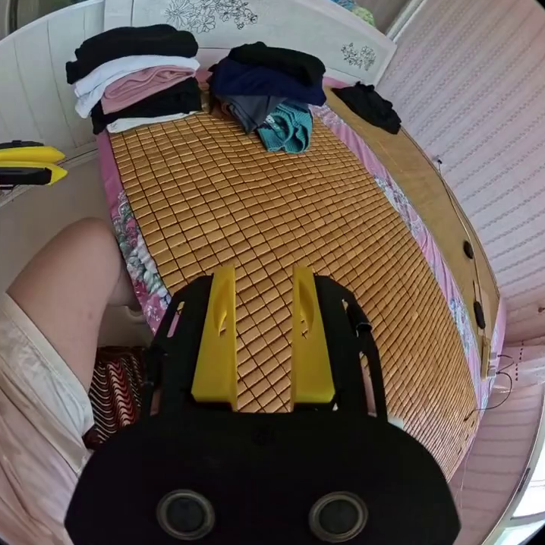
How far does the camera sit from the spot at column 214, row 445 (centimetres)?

Around 4.1cm.

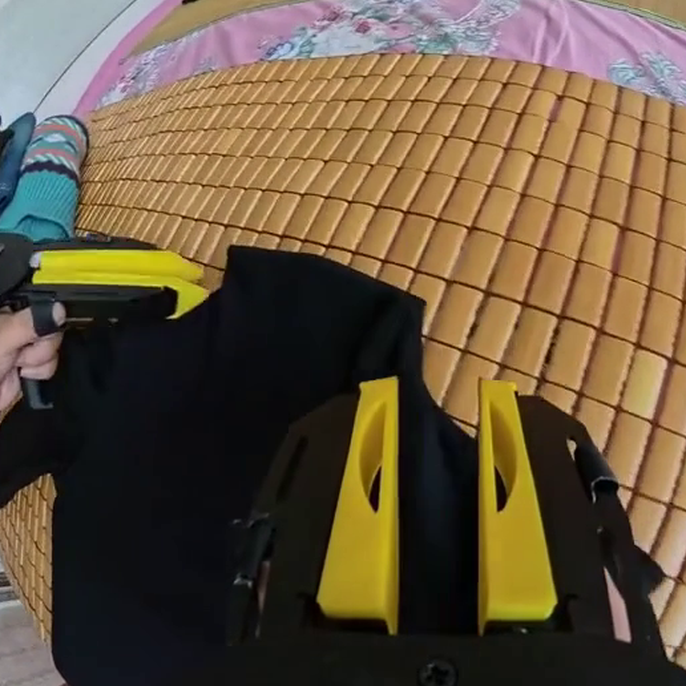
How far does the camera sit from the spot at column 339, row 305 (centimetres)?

Around 26.3cm.

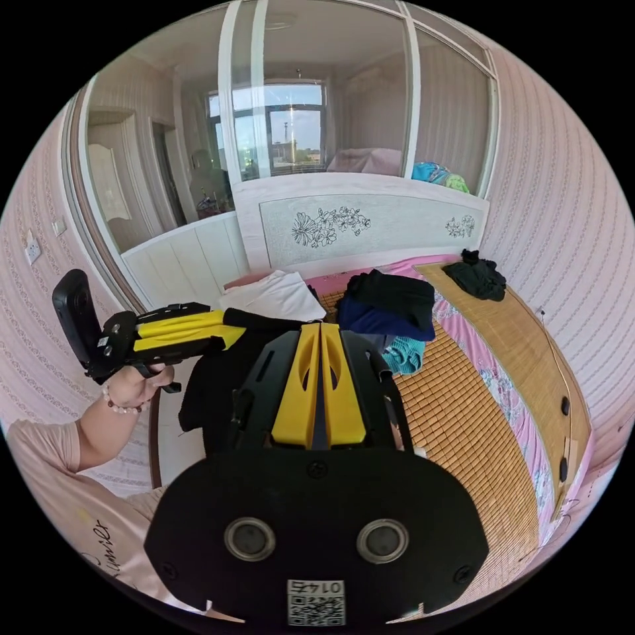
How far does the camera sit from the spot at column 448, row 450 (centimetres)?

Around 42.6cm.

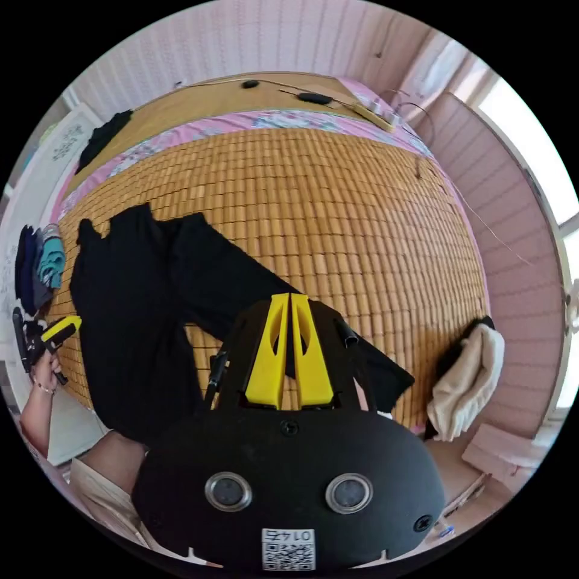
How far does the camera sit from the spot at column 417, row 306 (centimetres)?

Around 34.6cm.

